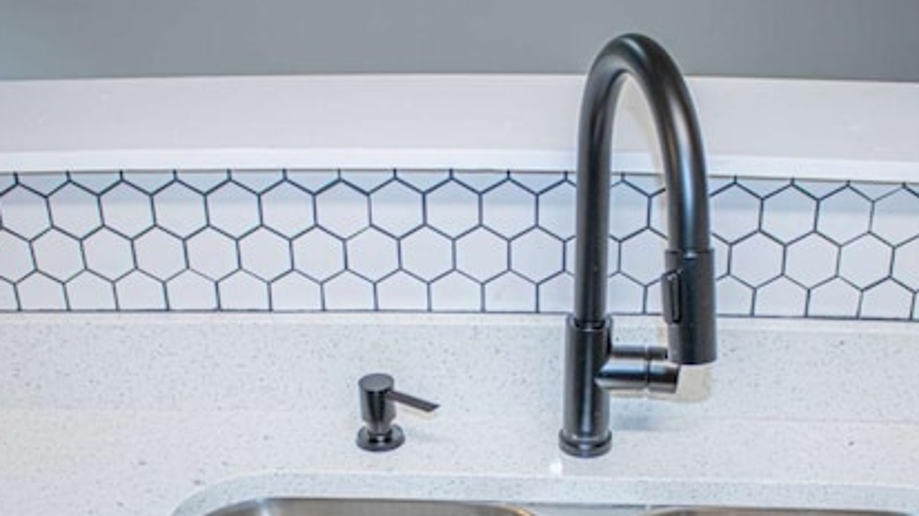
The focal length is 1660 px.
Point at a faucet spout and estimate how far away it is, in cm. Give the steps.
Pixel: (595, 245)
Opposite edges: (599, 454), (653, 41)
Apparent size = sqrt((653 - 599)^2 + (454 - 41)^2) = 417 px
True size ≈ 31.1 cm
Depth = focal length * true size / apparent size = 1660 * 31.1 / 417 = 123.8 cm
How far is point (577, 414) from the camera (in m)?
1.43
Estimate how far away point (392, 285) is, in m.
1.49
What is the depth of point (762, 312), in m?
1.49
